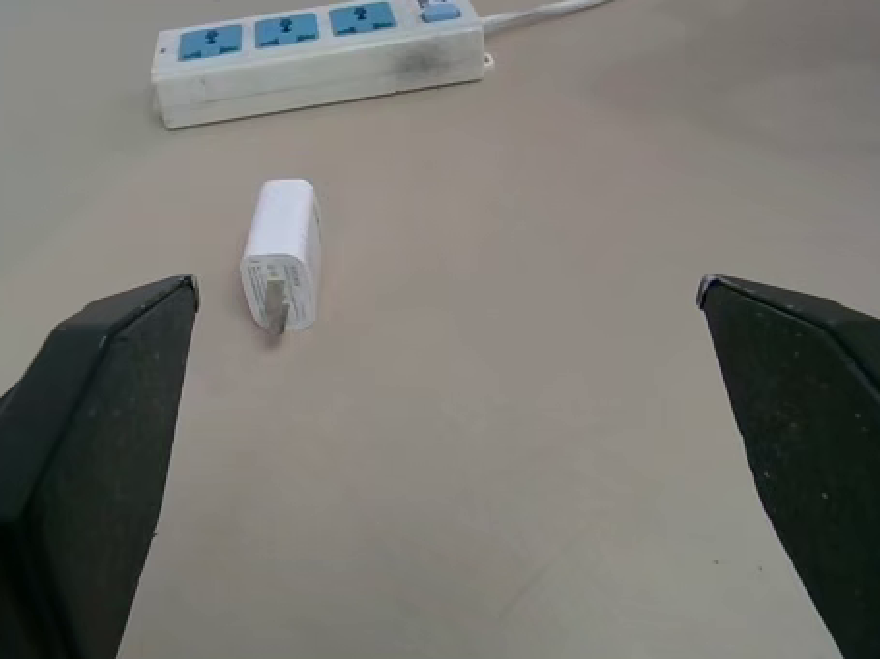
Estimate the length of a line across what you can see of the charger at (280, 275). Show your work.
True size ≈ 6.0 cm
Edges: (280, 180), (280, 333)
Apparent size = 333 − 180 = 153 px
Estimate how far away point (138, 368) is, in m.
0.081
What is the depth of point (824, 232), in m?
0.296
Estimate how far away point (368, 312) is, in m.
0.288
